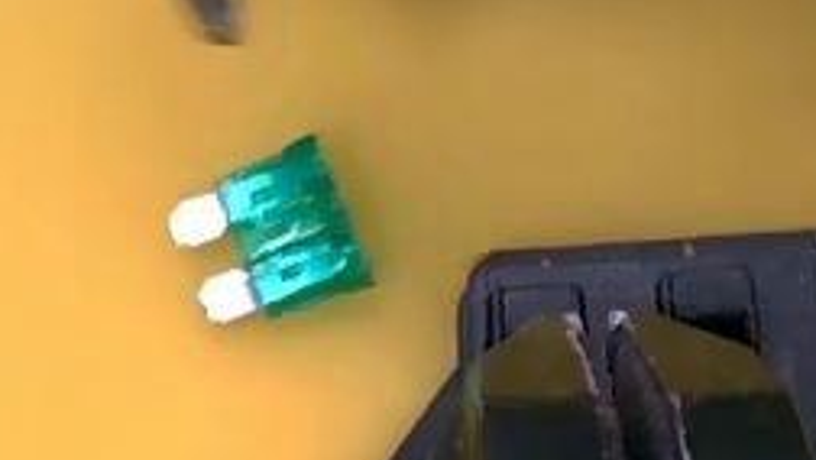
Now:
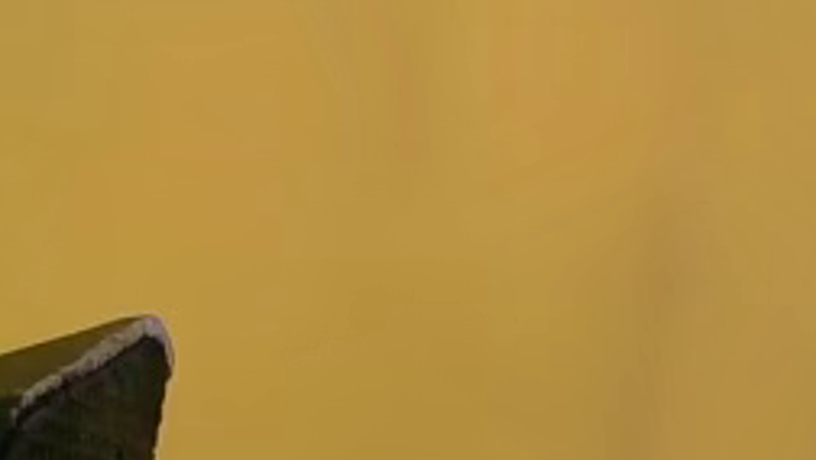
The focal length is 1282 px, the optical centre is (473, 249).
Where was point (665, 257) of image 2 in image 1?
out of view
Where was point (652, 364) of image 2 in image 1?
out of view
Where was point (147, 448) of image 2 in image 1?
on the gripper
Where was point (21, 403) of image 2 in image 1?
on the gripper
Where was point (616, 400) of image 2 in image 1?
out of view
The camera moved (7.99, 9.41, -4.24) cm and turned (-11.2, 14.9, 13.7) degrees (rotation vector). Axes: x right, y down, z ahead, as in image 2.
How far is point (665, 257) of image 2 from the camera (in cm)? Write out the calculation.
Same point in image 1: out of view, so can't triangulate
Estimated depth ≈ 16.8 cm
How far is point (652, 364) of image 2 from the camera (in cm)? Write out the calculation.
Same point in image 1: out of view, so can't triangulate
Estimated depth ≈ 16.3 cm
